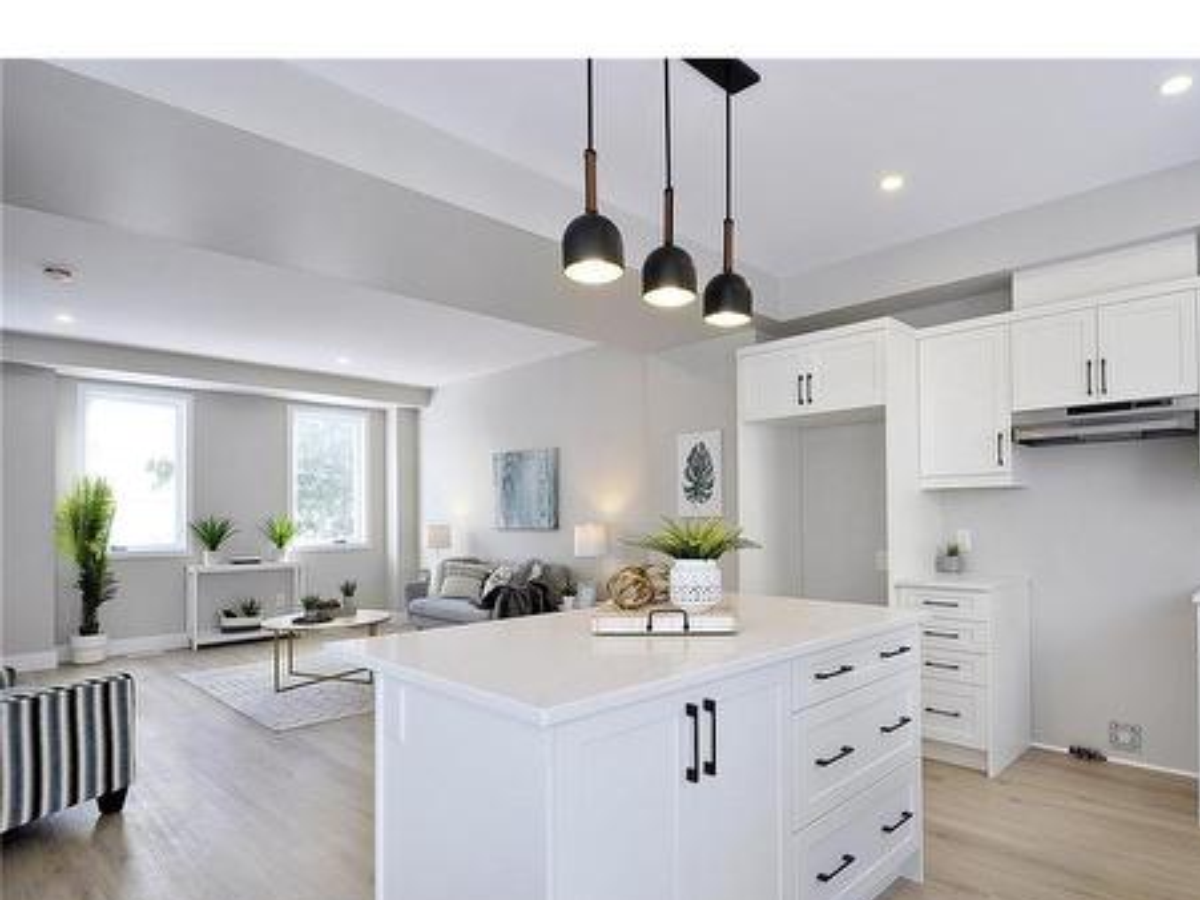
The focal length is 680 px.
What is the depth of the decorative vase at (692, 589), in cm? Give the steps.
Endpoints: (668, 585), (722, 585)
Physical size ≈ 16.3 cm
Size in the image = 722 - 668 = 54 px
Distance from the camera = focal length × physical size / size in the image = 680 × 16.3 / 54 = 205.3 cm
